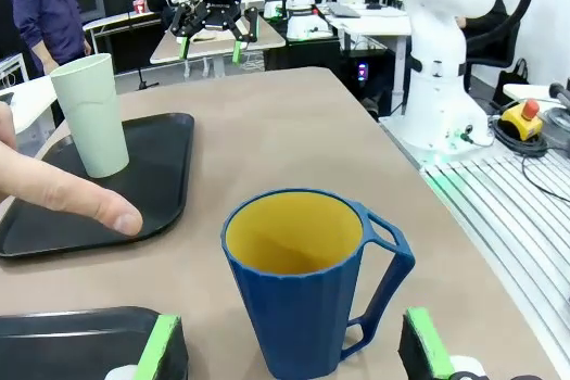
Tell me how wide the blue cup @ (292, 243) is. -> About 98 millimeters across.
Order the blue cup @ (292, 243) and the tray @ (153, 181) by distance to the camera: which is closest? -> Closer: the blue cup
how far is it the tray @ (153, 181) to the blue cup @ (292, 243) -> It's about 289 millimeters.
